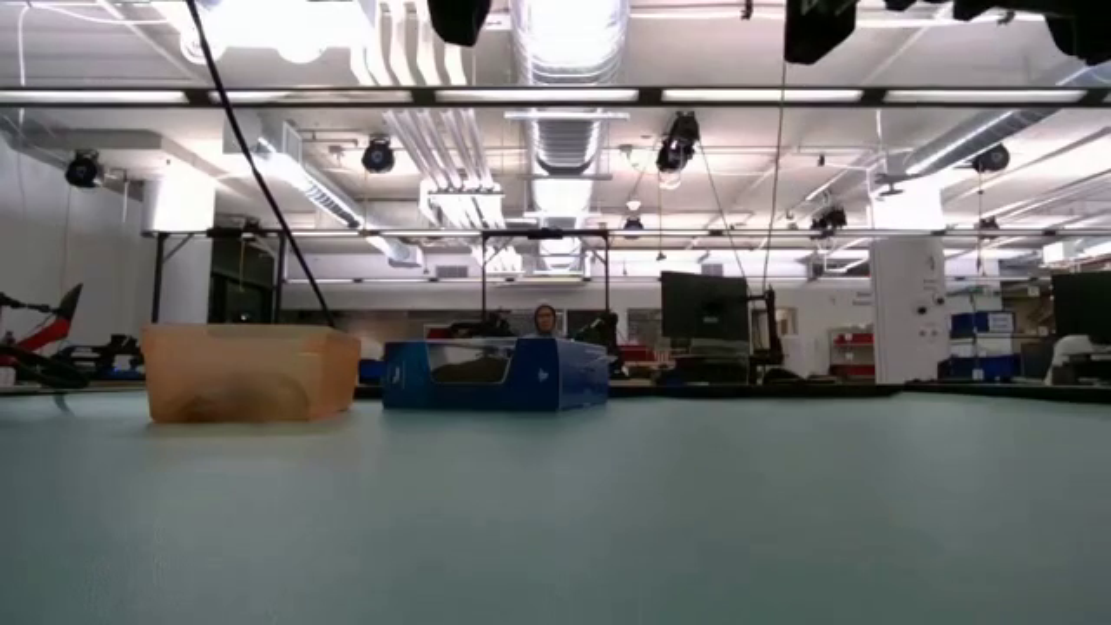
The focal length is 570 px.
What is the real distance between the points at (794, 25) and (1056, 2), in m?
0.13
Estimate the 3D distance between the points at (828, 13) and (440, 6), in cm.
22.7
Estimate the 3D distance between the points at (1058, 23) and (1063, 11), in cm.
5.1
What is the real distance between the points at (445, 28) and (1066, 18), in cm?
36.9
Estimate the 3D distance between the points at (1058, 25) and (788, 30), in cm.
15.8
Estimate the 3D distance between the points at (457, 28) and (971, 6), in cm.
28.4
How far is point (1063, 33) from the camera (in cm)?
34.6
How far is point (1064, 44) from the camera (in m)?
0.35
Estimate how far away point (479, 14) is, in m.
0.31
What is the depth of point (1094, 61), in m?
0.34
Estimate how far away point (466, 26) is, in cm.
31.9
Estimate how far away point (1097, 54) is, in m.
0.34
